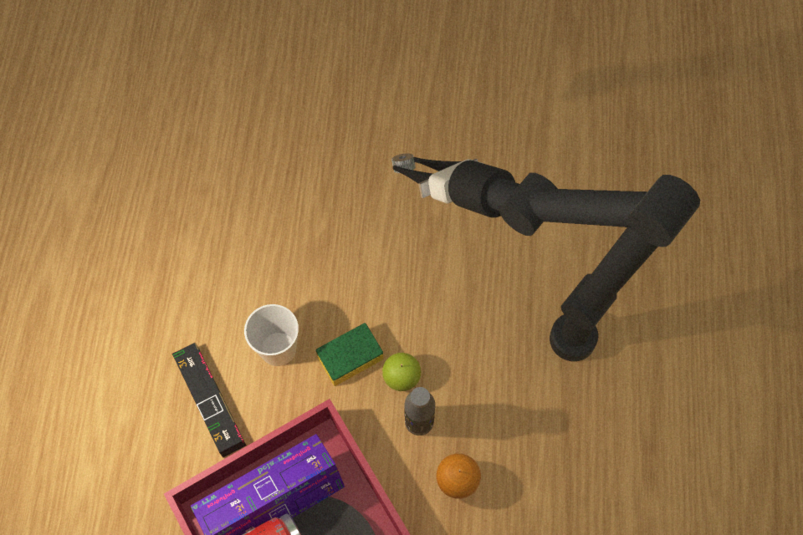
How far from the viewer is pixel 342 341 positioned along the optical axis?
5.901 feet

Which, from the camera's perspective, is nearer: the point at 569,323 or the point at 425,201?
the point at 569,323

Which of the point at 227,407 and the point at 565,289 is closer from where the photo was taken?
the point at 227,407

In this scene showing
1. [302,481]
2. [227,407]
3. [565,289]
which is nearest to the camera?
[302,481]

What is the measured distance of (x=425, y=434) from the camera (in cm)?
177.2

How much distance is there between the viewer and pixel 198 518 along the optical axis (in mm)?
1632

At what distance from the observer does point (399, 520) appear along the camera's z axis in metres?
1.644

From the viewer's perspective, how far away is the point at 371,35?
6.844ft

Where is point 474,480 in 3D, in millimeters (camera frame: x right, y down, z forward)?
(117, 339, 1686)

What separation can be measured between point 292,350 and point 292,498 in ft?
0.825

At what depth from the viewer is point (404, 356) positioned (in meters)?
1.769

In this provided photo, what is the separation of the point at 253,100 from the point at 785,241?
3.350 feet

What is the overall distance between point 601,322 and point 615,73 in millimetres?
517

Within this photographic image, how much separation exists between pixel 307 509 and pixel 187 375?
11.90 inches

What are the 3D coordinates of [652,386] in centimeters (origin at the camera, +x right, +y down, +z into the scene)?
(42.7, 20.3, 180.3)

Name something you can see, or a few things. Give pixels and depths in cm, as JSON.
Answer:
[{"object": "box", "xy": [271, 491], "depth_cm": 164.2}]

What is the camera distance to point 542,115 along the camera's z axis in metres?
2.012

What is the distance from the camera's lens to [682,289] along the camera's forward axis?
1.872m
